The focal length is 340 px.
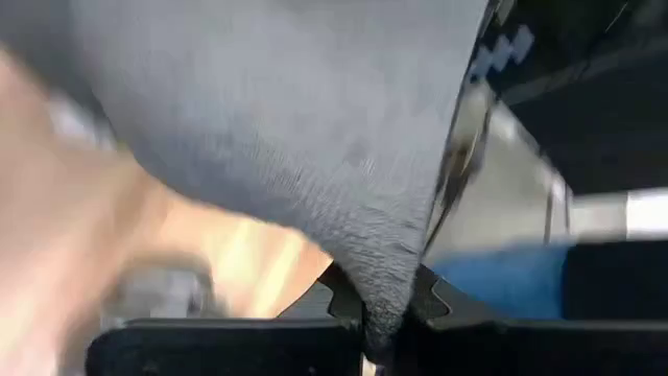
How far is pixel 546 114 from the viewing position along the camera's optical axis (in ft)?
6.676

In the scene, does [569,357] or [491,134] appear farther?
[491,134]

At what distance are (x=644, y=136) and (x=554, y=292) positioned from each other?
5.999 ft

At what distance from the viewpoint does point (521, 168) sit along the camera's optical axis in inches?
86.51

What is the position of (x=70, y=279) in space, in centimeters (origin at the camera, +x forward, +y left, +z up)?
(20.4, 16.2, -5.4)

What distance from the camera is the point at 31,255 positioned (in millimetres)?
195

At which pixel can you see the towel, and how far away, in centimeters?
(378, 298), 7.1 centimeters

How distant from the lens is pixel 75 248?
207 mm

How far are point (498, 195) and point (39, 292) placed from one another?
2.115 meters

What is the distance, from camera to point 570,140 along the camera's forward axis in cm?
212.7

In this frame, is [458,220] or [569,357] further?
[458,220]

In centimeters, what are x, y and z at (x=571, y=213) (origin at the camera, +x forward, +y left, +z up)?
(256.8, -180.2, -17.4)

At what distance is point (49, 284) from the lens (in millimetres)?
198

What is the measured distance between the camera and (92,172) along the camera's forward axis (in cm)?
21.7

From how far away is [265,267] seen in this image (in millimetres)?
277

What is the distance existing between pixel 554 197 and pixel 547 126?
61.4 cm

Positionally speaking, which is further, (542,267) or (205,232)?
(542,267)

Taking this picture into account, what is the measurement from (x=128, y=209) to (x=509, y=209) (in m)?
2.167
